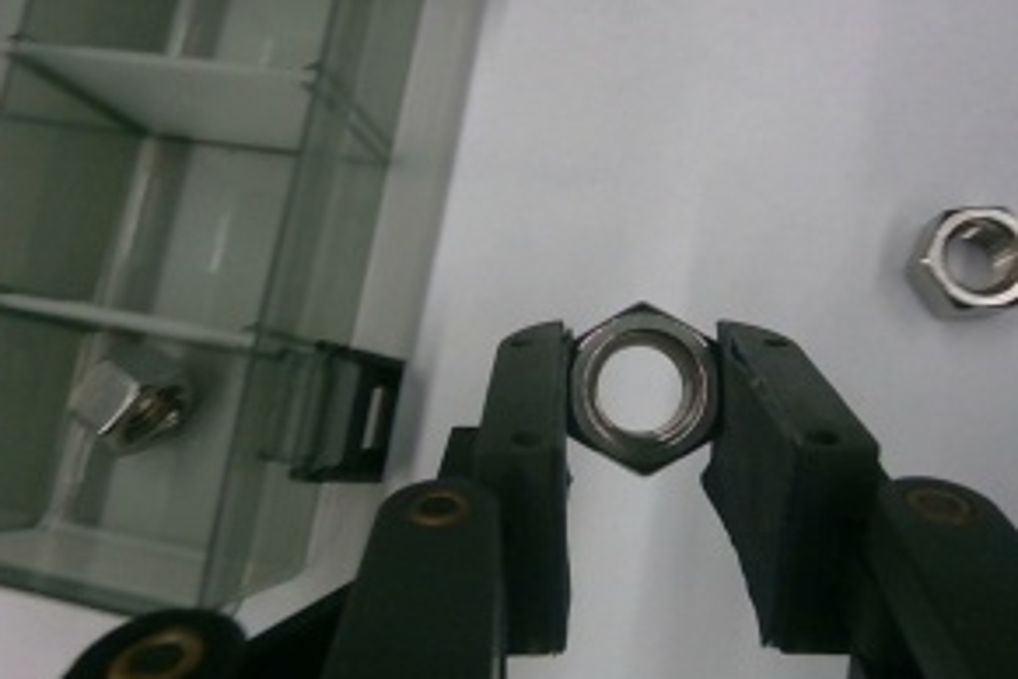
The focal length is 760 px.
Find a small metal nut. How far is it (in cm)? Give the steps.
Position in the image: (984, 229)
Opposite edges: (972, 208), (972, 316)
Span in the image = 316 - 208 = 108 px
Actual span ~ 2.1 cm
Depth = focal length * actual span / span in the image = 760 * 2.1 / 108 = 14.8 cm
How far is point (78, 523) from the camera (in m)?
0.17
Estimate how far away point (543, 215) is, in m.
0.17
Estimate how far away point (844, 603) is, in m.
0.07
